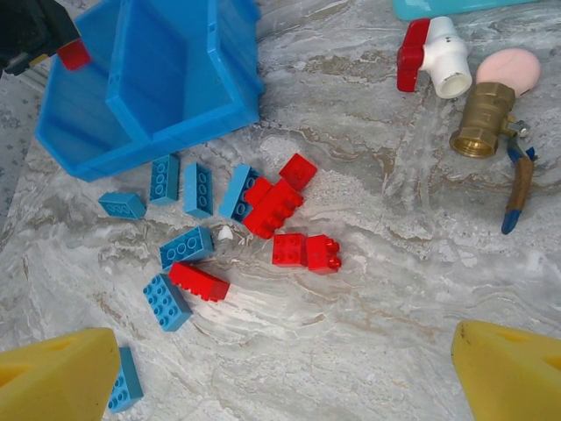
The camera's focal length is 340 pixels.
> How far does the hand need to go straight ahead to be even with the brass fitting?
Approx. 22.8 centimetres.
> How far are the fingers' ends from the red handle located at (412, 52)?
Approx. 32.0 centimetres.
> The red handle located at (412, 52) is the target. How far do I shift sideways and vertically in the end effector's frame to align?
12.4 centimetres right / 7.1 centimetres up.
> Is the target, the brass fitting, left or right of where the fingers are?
Right.
